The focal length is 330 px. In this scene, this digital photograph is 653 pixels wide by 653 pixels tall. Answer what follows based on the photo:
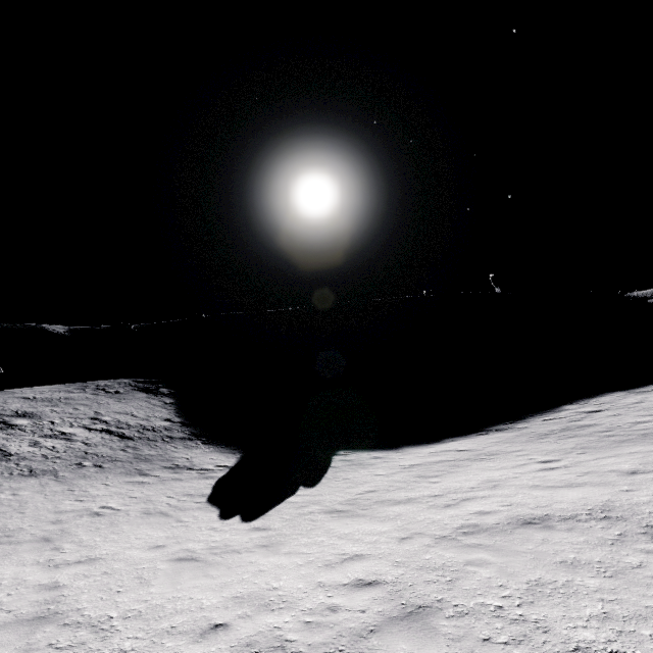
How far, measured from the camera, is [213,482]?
1352 cm

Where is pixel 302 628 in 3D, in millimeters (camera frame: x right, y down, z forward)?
(-331, 4159, 4504)

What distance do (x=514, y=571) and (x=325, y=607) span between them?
122 inches

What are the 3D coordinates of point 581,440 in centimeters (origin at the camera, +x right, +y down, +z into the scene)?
(1035, 462, 1327)

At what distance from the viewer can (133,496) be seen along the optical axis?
11.7m

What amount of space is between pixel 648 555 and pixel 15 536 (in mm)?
13726

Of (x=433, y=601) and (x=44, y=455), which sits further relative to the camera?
(x=44, y=455)

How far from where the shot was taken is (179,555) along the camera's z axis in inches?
288

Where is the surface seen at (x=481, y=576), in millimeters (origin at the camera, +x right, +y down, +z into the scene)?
(2497, 4046, 5273)

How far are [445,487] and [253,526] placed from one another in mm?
6068

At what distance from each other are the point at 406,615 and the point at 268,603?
2.17 metres

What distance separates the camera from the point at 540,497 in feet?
27.5

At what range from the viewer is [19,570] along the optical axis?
6.78m

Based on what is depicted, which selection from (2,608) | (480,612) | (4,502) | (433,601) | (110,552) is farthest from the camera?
(4,502)

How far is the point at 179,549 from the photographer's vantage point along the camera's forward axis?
765 cm

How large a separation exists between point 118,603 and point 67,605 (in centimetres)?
85

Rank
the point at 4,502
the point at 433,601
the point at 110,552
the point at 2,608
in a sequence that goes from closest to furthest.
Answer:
the point at 433,601 → the point at 2,608 → the point at 110,552 → the point at 4,502

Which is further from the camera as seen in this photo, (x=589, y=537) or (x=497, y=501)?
(x=497, y=501)

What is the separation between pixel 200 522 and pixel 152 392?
85.6 feet

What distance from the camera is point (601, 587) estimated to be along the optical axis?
4637mm

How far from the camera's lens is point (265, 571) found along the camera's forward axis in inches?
251

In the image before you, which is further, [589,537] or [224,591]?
[589,537]

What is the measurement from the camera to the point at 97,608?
5430 mm
